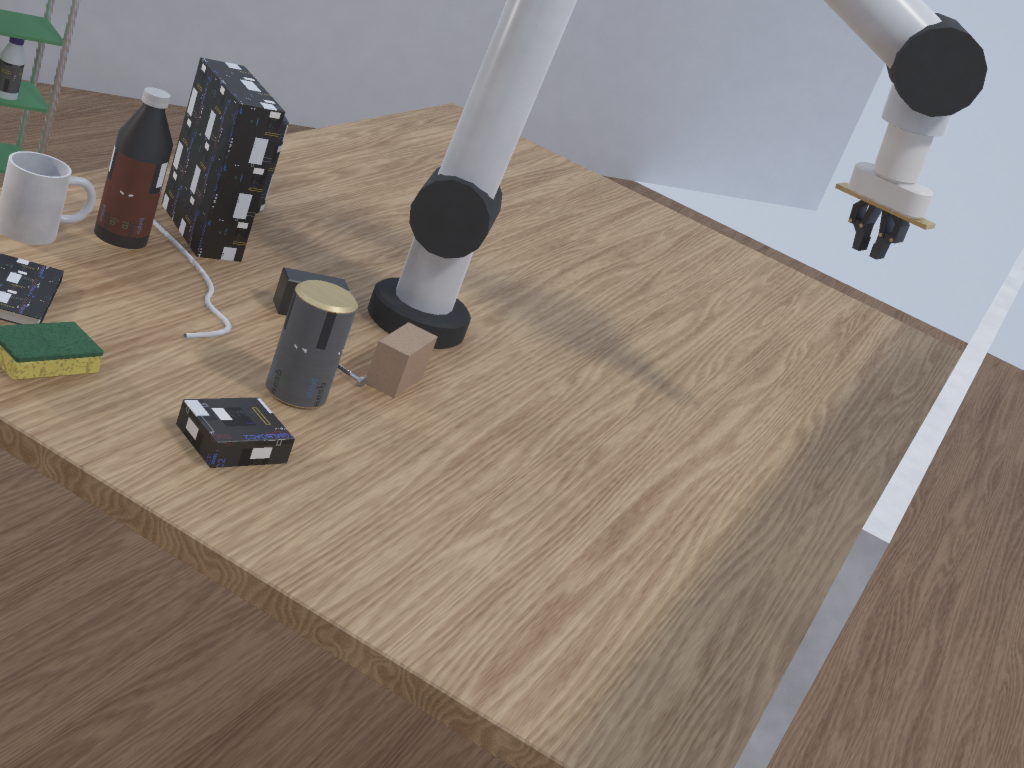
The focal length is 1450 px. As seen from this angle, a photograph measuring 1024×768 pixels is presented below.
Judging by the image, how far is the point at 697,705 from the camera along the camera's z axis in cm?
127.7

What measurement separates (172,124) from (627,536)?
3.567 meters

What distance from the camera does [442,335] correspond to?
174.2 cm

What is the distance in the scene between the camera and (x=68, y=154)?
417.1 centimetres

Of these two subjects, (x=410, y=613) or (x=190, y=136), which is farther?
(x=190, y=136)

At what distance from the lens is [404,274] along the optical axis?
5.744 ft

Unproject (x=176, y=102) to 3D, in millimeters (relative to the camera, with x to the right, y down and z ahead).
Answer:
(-1132, -950, 4879)

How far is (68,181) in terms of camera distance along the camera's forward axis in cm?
161.8

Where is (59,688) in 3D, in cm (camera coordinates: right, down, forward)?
(-70.4, 47.4, 225.1)

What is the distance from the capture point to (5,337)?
53.86 inches

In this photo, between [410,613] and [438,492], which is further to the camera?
[438,492]

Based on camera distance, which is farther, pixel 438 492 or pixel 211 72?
pixel 211 72

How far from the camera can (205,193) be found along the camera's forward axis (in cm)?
173.1

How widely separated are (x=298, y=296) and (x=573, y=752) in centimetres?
55.3

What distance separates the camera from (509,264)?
2.104 metres

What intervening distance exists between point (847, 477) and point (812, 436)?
99 millimetres

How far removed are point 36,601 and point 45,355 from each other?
3.844 ft
